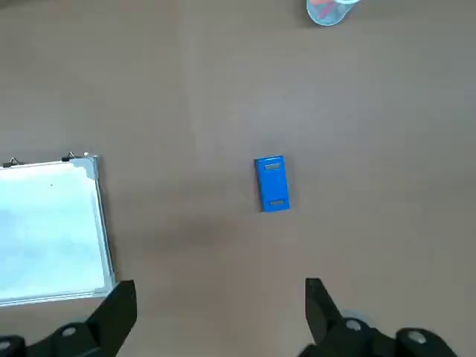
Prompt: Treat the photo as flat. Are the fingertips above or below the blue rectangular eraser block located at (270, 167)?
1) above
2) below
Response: 2) below

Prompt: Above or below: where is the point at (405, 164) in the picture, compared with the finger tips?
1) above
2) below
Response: 1) above

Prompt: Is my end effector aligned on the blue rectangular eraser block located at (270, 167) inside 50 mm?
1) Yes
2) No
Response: 2) No

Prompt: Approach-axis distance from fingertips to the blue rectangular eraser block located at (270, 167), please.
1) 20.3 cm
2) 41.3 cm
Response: 2) 41.3 cm

